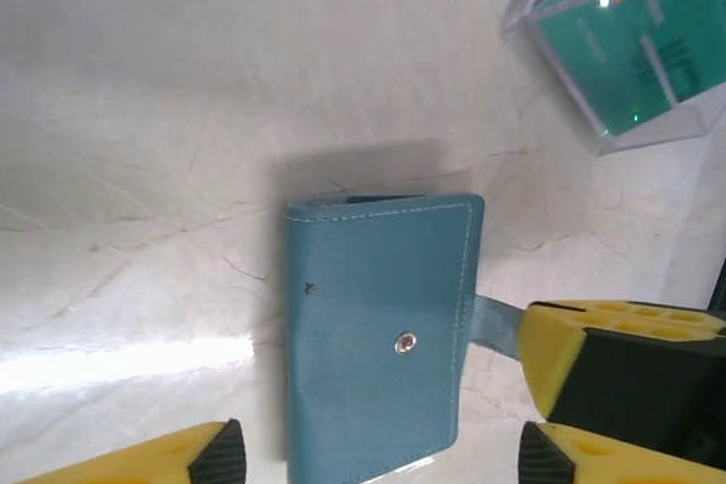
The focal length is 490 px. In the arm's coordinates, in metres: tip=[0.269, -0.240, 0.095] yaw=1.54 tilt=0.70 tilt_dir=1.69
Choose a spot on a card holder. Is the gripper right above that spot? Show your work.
Card holder: pixel (376, 338)
Where the gripper would land: (215, 311)
Gap right in the image ≈ 0.044 m
Gap up in the image ≈ -0.016 m
Image right, in the arm's axes = (cos(yaw), sin(yaw)) = (cos(1.54), sin(1.54)) = (0.031, 1.000)
Image up, in the arm's axes = (-sin(yaw), cos(yaw)) = (-1.000, 0.031)
Move = gap right × image right + gap up × image up = 0.044 × (0.031, 1.000) + (-0.016) × (-1.000, 0.031) = (0.017, 0.044) m
Target = tip + move = (0.269, -0.240) + (0.017, 0.044) = (0.286, -0.196) m
Distance to move = √(0.017² + 0.044²) = 0.047 m
Lined up (within 0.02 m)? 0.047 ≥ 0.02, so no
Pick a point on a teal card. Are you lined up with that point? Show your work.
Teal card: pixel (660, 38)
Where the gripper would land: (215, 311)
Gap right in the image ≈ 0.174 m
Gap up in the image ≈ 0.081 m
Image right, in the arm's axes = (cos(yaw), sin(yaw)) = (cos(1.54), sin(1.54)) = (0.031, 1.000)
Image up, in the arm's axes = (-sin(yaw), cos(yaw)) = (-1.000, 0.031)
Move = gap right × image right + gap up × image up = 0.174 × (0.031, 1.000) + 0.081 × (-1.000, 0.031) = (-0.076, 0.177) m
Target = tip + move = (0.269, -0.240) + (-0.076, 0.177) = (0.193, -0.063) m
Distance to move = √((-0.076)² + 0.177²) = 0.193 m
Lined up (within 0.02 m)? 0.193 ≥ 0.02, so no
